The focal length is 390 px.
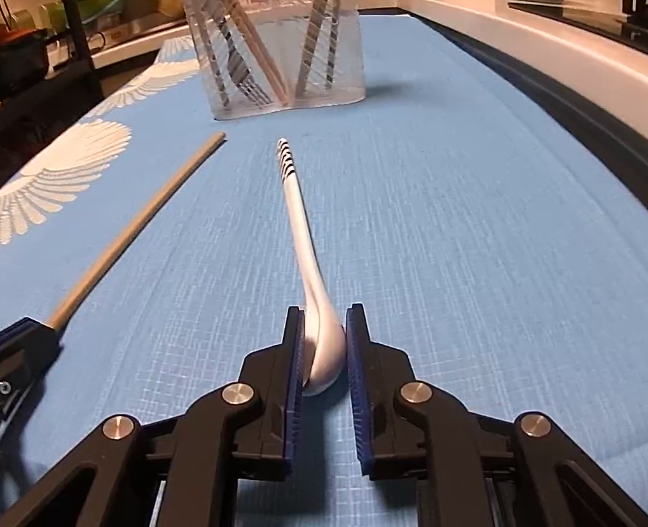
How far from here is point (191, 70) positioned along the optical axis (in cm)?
51.7

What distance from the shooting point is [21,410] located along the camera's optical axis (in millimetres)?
115

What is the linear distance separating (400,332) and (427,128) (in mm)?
172

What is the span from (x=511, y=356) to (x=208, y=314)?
0.112 meters

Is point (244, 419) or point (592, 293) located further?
point (592, 293)

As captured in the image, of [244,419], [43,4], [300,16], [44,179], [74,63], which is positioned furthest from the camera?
[43,4]

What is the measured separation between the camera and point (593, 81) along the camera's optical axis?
21.6 cm

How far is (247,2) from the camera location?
0.257 m

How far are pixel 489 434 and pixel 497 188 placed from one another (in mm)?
150

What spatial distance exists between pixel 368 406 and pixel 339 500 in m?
0.036

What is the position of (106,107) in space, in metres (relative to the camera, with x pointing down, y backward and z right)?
(-0.206, -0.442, -0.298)

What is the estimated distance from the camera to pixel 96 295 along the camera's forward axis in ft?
0.540

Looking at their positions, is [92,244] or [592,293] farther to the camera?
[92,244]

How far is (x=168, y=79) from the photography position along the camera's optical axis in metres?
0.497

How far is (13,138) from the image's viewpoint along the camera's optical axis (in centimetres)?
61.6

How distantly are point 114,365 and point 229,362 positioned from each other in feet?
0.157

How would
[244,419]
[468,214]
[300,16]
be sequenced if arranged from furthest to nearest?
[300,16]
[468,214]
[244,419]

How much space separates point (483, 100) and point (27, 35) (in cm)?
91.5

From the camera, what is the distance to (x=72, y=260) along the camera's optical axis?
0.629 ft

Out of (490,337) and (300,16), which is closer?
(490,337)

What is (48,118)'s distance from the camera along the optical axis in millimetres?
753

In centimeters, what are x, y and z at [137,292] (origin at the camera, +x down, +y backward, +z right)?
(1.5, -16.3, -8.4)

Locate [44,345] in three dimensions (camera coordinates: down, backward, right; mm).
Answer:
(38, -132, -117)
